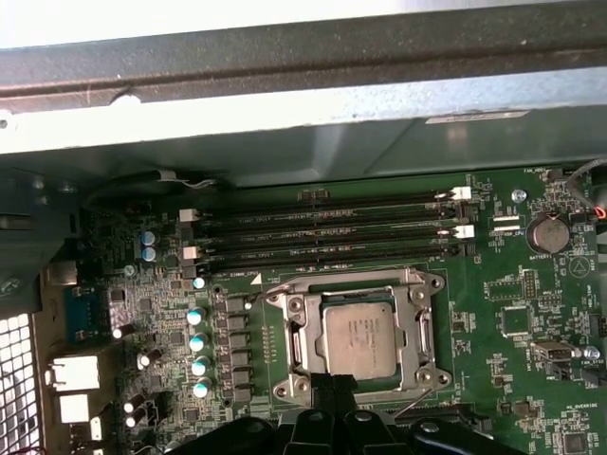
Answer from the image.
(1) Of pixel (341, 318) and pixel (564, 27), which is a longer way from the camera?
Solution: Pixel (341, 318).
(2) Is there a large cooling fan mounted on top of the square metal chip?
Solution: No, the top of the square metal chip is uncovered.
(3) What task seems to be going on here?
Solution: Working on a computer's insides
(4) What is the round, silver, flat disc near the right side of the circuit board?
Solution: It is a coin cell battery.
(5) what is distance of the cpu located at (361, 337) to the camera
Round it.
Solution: About 8 inches.
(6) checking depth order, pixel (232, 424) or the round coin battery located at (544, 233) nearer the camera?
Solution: Pixel (232, 424).
